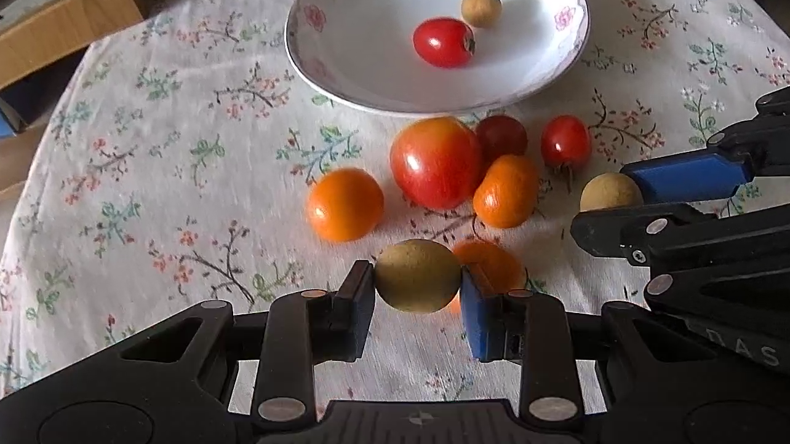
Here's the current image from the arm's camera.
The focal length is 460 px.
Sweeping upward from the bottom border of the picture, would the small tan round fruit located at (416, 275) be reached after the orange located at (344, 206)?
no

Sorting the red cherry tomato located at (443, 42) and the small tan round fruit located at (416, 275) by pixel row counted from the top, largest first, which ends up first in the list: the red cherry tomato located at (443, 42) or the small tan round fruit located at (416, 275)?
the small tan round fruit

